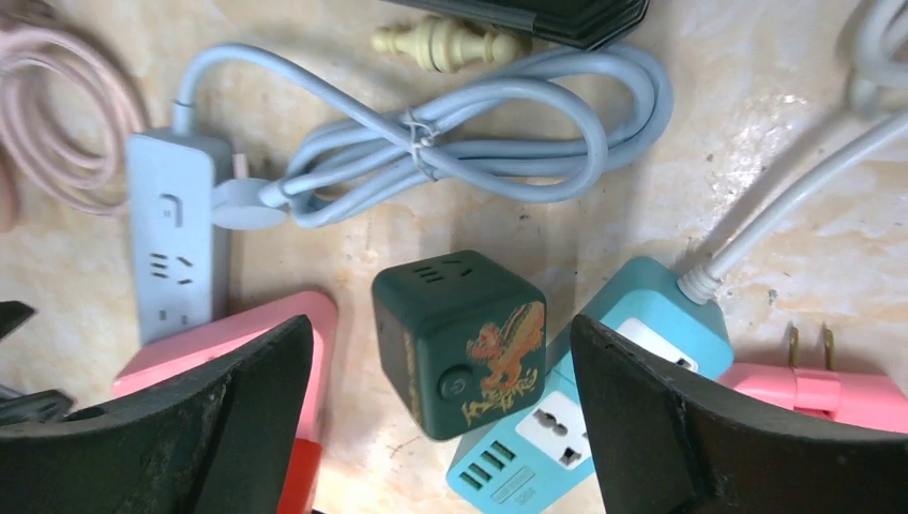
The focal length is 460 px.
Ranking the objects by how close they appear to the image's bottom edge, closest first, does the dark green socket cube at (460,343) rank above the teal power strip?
no
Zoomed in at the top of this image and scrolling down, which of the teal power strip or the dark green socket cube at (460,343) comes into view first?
the dark green socket cube
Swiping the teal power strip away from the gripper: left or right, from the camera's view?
right
